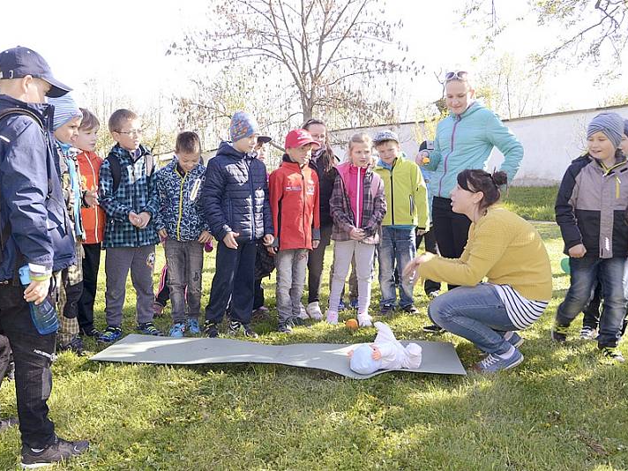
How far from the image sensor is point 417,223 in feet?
18.2

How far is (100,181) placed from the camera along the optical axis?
14.9ft

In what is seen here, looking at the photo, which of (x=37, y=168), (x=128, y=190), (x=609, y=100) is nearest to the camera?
(x=37, y=168)

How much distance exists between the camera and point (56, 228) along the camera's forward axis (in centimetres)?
269

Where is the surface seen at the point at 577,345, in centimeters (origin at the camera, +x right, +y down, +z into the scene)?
(224, 94, 444)

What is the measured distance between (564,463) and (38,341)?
2803 mm

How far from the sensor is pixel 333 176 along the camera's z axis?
5.49 m

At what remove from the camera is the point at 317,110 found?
52.7ft

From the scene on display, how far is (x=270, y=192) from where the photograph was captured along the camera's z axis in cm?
502

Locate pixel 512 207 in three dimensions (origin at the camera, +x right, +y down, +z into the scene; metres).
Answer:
(7.20, -1.01, 18.83)

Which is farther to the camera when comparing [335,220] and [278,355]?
[335,220]

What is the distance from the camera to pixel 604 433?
9.99 feet

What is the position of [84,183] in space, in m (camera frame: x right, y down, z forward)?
(-1.99, -0.45, 4.49)

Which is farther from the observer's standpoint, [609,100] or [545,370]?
[609,100]

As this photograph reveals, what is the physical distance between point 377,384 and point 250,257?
5.90 feet

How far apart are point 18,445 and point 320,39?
1450 cm

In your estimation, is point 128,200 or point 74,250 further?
point 128,200

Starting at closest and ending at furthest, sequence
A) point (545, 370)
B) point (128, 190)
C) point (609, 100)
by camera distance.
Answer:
point (545, 370) → point (128, 190) → point (609, 100)

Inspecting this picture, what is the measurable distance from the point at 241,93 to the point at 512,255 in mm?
14049

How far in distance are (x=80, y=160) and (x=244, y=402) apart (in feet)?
8.80

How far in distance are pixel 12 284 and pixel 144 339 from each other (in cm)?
201

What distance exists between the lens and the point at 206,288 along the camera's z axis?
6.98m

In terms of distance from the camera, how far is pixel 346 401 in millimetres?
3347
